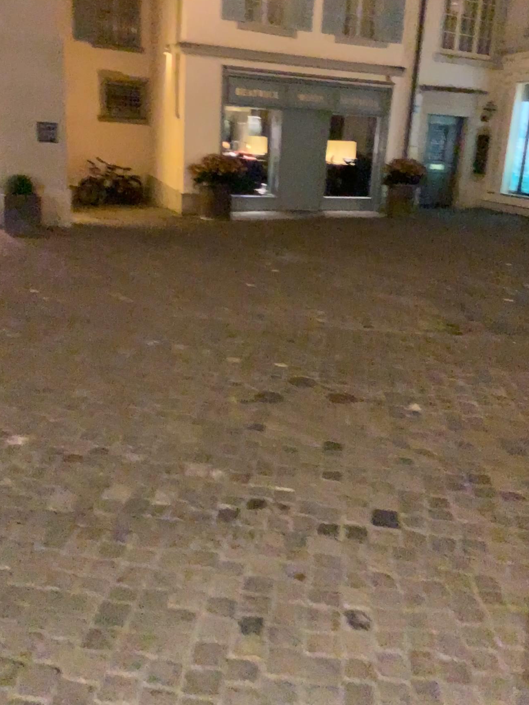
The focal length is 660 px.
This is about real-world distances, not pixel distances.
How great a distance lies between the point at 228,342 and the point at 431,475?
2041 millimetres

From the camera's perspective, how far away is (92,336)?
4.57 metres

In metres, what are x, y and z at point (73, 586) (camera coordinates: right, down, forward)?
(-0.61, 0.75, 2.14)

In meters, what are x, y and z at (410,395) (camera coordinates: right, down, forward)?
(0.85, 0.25, 3.82)

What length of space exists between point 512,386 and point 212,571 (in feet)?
8.28

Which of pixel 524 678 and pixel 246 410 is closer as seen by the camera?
pixel 524 678

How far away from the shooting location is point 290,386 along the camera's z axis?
12.7 ft

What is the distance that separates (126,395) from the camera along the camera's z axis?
3.65 meters

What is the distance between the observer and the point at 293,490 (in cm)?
278

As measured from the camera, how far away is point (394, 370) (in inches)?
166

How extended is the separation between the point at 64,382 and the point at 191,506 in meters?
1.46

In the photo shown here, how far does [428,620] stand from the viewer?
207 cm

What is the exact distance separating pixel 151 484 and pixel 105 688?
109cm

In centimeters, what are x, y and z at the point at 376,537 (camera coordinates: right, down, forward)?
(42, 70, 250)

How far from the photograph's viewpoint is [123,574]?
222 centimetres

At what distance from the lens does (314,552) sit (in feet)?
7.85

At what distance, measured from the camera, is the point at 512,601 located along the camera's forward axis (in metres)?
2.18

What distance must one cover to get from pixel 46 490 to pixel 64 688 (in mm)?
1077

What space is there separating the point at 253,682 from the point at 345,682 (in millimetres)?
251
